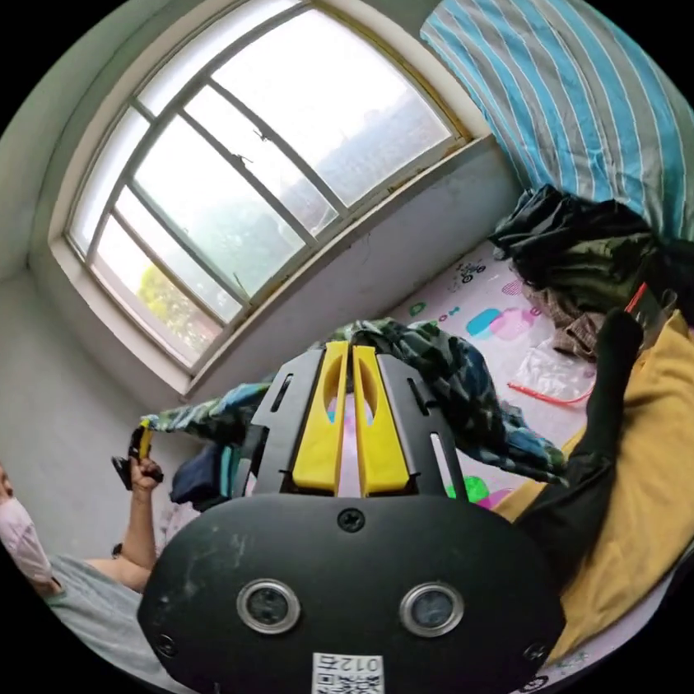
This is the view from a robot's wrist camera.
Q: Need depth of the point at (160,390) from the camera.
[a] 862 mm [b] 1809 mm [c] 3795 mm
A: [b]
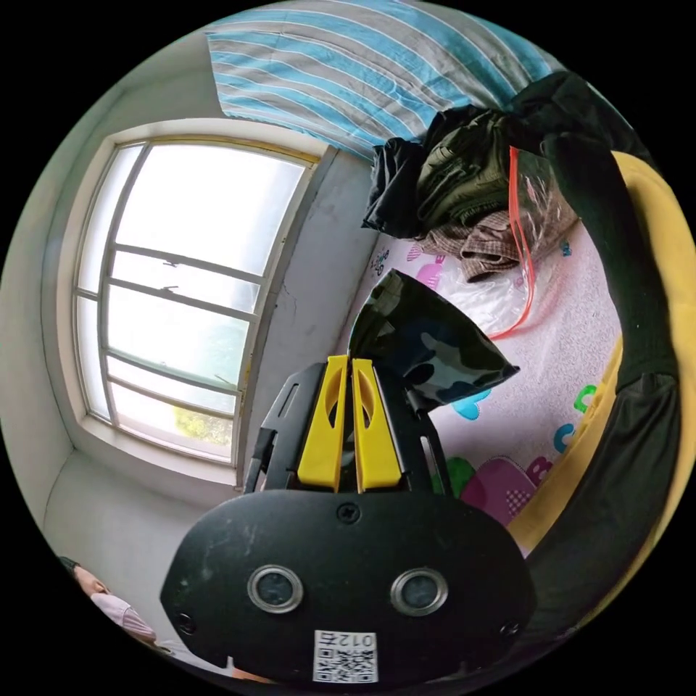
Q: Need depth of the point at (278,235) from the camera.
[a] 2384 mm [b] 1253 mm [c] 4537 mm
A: [b]
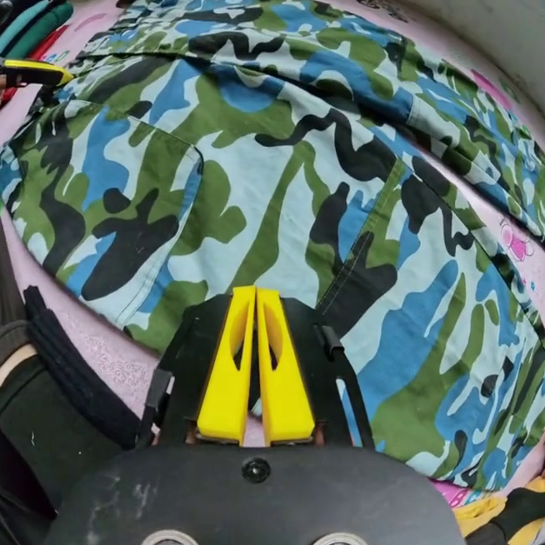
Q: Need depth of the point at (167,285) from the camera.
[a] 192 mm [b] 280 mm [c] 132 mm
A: [a]
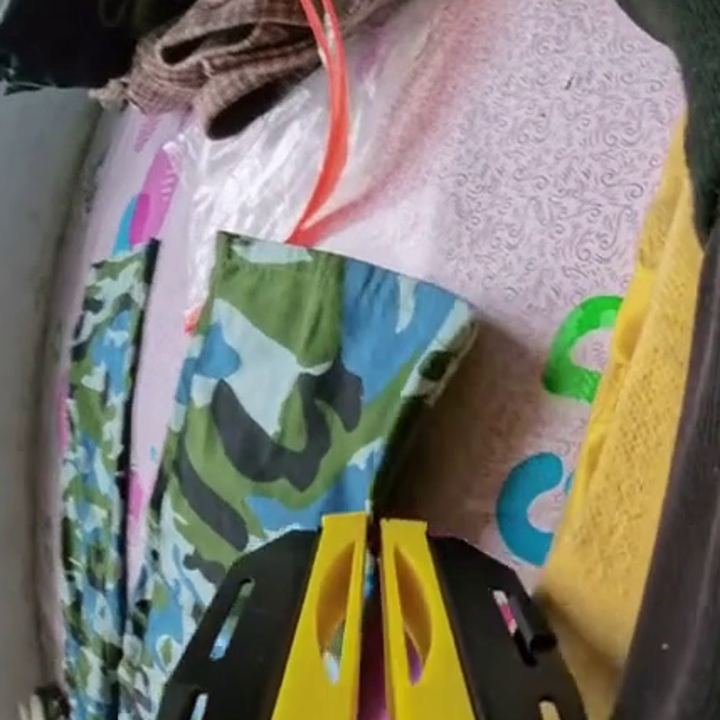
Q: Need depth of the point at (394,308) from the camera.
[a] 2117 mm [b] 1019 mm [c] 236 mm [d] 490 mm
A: [c]
